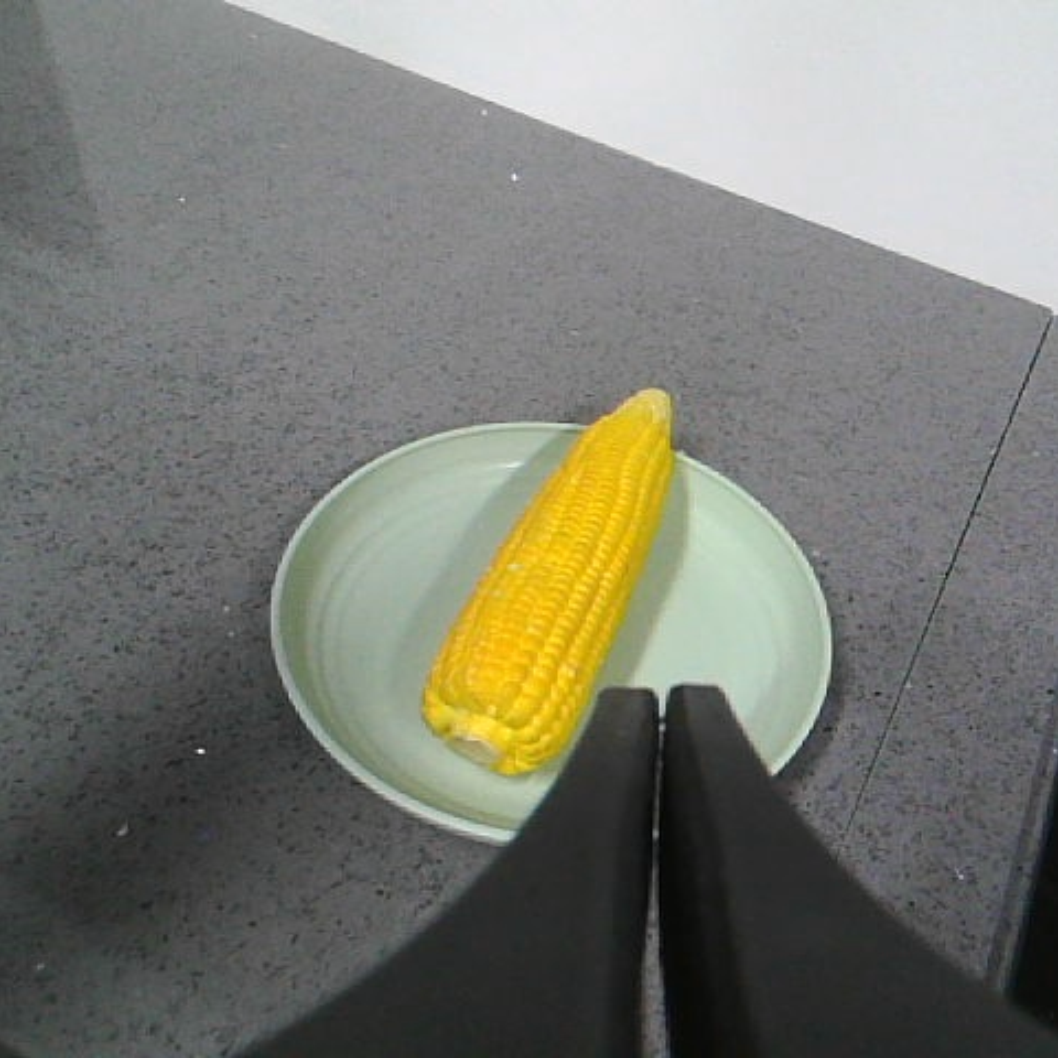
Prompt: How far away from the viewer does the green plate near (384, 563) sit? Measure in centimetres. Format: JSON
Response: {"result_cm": 40.5}

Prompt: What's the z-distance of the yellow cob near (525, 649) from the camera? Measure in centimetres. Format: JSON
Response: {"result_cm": 34.0}

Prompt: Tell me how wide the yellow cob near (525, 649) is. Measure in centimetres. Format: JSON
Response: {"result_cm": 4.8}

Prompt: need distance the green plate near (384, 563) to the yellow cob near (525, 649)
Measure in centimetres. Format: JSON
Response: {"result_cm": 9.2}

